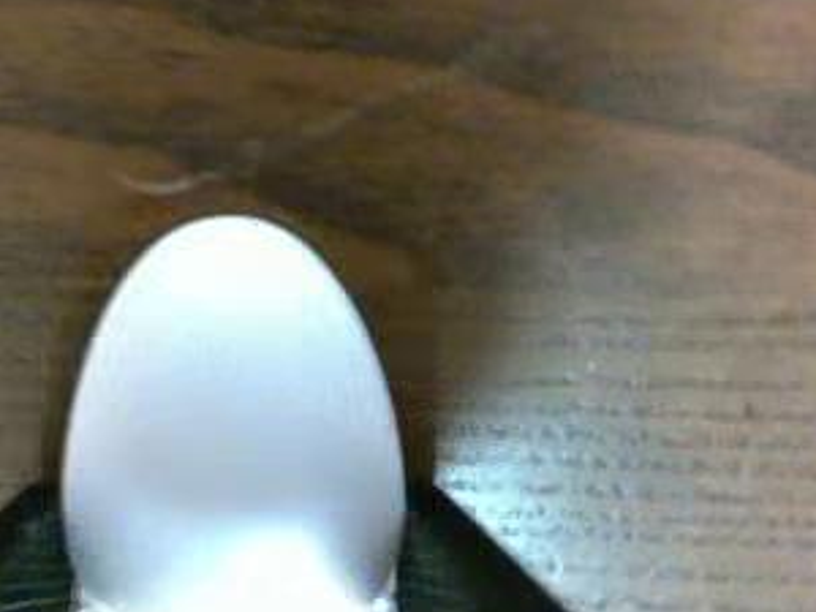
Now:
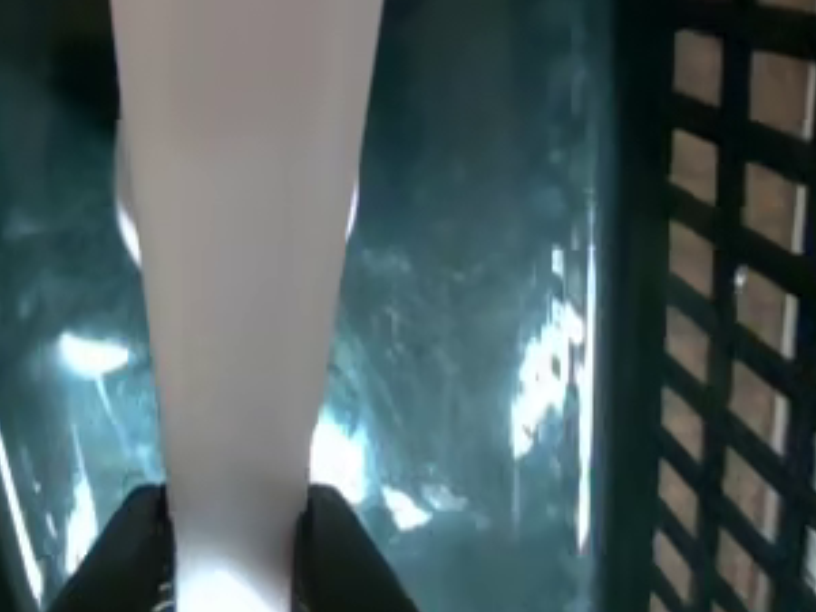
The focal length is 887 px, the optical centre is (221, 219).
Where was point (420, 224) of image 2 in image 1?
out of view
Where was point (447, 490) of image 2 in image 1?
out of view
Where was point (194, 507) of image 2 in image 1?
moved
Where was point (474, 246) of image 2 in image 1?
out of view
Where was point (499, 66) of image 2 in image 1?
out of view
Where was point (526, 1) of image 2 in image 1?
out of view
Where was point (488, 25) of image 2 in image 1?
out of view
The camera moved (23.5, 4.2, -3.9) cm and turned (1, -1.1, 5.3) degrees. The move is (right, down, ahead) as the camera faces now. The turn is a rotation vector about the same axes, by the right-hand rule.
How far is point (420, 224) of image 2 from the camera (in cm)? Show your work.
In image 1: out of view, so can't triangulate
Depth by eye ~ 13.0 cm
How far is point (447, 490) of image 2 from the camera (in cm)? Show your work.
In image 1: out of view, so can't triangulate
Depth by eye ~ 14.6 cm
